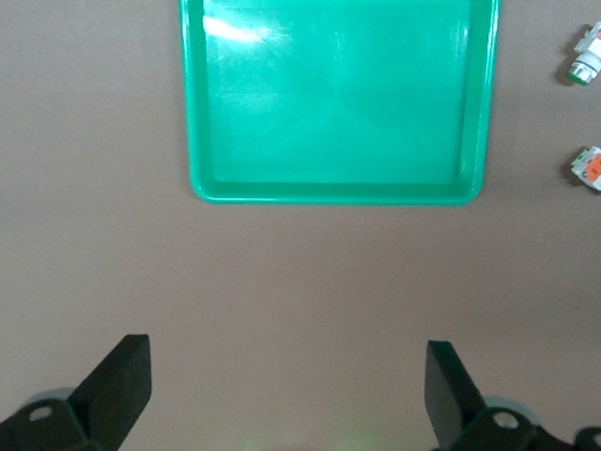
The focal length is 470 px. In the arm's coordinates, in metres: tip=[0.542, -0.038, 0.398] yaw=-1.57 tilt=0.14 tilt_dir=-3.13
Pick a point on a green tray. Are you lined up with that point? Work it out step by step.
Green tray: pixel (340, 85)
Where the gripper would land: (309, 166)
Gap right in the picture ≈ 0.037 m
Gap up in the picture ≈ 0.094 m
Picture right, in the arm's axes = (cos(yaw), sin(yaw)) = (cos(-1.57), sin(-1.57)) = (0.001, -1.000)
Picture up, in the arm's axes = (-sin(yaw), cos(yaw)) = (1.000, 0.001)
Move = gap right × picture right + gap up × picture up = 0.037 × (0.001, -1.000) + 0.094 × (1.000, 0.001) = (0.094, -0.037) m
New position = tip + move = (0.542, -0.038) + (0.094, -0.037) = (0.636, -0.075) m
Distance to move = √(0.094² + (-0.037)²) = 0.101 m
Lined up (within 0.02 m)? 0.101 ≥ 0.02, so no
